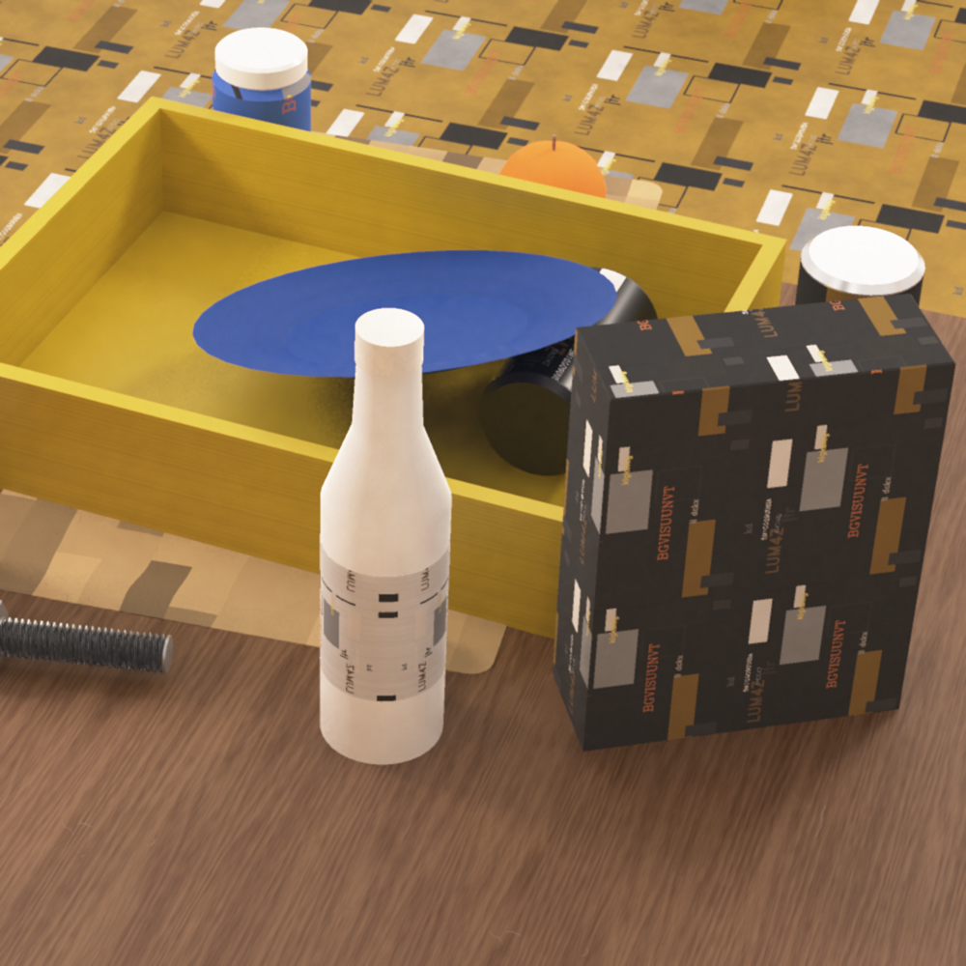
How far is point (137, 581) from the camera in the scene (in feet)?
4.79

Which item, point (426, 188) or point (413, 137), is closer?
point (426, 188)

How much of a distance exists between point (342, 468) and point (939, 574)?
37.5cm

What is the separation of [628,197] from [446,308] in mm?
246

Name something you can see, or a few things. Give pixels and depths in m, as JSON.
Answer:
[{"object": "bottle", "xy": [384, 559], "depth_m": 1.281}, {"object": "plate", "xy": [430, 285], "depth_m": 1.618}]

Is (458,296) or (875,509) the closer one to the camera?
(875,509)

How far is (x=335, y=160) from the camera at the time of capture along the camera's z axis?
1680 mm

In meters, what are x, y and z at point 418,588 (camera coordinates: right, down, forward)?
(-0.029, 0.048, 1.297)

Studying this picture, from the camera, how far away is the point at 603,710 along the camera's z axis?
1354 millimetres

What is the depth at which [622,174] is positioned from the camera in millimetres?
3148

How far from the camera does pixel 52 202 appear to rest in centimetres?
161.3

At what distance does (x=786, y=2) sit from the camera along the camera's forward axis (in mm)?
3498

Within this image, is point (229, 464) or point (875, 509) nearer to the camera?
point (875, 509)

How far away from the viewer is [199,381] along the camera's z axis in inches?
63.06

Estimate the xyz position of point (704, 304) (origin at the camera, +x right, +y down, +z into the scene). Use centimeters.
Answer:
(12.9, -10.3, 164.2)

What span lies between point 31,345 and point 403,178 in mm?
240

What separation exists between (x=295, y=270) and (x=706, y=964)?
0.60 m

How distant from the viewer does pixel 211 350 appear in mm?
1504
